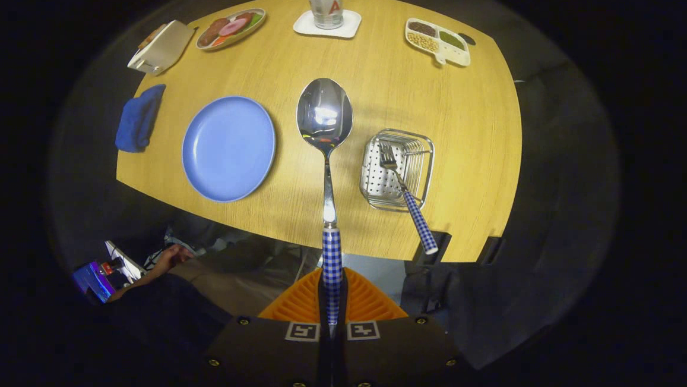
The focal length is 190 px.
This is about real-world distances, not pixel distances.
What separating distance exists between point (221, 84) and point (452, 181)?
18.87 inches

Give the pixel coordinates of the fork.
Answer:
(407, 202)

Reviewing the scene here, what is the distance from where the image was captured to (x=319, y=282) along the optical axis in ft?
0.385

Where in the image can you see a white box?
[160, 47]

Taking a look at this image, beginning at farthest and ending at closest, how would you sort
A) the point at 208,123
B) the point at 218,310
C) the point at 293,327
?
1. the point at 208,123
2. the point at 218,310
3. the point at 293,327

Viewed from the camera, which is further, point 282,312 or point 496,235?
point 496,235

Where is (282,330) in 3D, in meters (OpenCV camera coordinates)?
(-0.025, 0.066, 0.059)

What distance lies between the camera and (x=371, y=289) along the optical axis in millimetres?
108

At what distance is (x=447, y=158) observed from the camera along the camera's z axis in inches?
11.52

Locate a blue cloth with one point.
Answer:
(139,118)

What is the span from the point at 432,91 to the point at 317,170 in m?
0.258

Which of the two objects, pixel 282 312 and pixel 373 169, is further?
pixel 373 169

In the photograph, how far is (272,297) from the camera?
308 mm

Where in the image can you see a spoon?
(325, 122)

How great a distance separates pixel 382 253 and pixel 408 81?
347mm

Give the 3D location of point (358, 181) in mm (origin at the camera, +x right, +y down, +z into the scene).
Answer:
(24, -22, 301)

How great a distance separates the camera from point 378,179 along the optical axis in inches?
11.75

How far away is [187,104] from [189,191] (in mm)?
220

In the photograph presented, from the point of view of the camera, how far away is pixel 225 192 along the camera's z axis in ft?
0.960

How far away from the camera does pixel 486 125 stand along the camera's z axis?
278 mm

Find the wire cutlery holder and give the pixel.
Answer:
(378,182)

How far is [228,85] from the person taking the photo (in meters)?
0.267

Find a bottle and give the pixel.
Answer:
[325,1]
